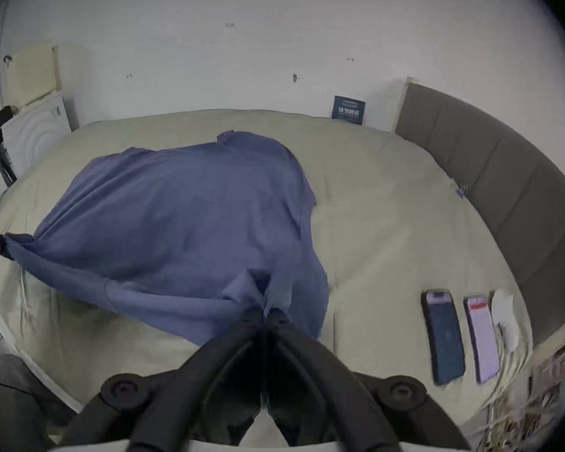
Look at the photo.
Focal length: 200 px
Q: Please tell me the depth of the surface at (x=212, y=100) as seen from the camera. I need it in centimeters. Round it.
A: Approximately 88 centimeters.
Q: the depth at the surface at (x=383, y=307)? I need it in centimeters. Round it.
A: Its depth is about 24 centimeters.
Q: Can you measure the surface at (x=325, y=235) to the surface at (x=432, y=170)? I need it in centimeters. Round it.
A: I'd say 52 centimeters.
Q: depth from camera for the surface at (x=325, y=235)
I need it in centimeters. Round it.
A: I'd say 32 centimeters.
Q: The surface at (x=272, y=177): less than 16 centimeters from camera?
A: No.
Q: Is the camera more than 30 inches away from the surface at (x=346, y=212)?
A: No.
